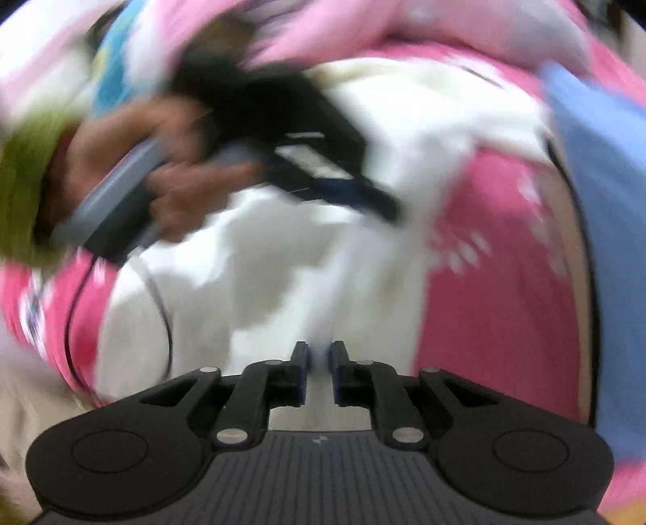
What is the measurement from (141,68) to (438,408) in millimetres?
710

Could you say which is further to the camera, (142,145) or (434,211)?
(434,211)

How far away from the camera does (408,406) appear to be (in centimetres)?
6.7

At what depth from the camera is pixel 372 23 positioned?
412 mm

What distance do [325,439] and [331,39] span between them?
0.60 meters

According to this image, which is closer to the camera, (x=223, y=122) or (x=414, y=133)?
(x=223, y=122)

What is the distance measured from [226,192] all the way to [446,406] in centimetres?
14.3

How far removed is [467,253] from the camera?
0.23m

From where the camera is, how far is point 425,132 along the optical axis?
0.28 m

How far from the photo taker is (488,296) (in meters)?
0.21

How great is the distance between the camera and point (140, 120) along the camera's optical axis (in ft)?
0.41

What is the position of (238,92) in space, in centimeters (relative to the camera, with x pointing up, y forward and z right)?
(9.5, 13.4, -4.3)

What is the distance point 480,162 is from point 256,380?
12.45 inches

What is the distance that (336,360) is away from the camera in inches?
4.18

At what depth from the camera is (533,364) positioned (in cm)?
17.1

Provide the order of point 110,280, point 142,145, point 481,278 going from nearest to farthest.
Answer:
point 142,145, point 481,278, point 110,280

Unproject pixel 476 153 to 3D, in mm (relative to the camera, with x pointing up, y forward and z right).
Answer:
(133, 286, 178)

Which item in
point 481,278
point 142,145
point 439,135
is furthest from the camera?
point 439,135

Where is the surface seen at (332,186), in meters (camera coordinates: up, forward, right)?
(0.054, 0.188, 0.009)

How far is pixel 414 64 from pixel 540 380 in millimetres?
383

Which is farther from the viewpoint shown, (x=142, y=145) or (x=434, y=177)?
(x=434, y=177)

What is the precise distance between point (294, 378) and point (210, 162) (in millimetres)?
121

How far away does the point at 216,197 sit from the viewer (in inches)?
5.91
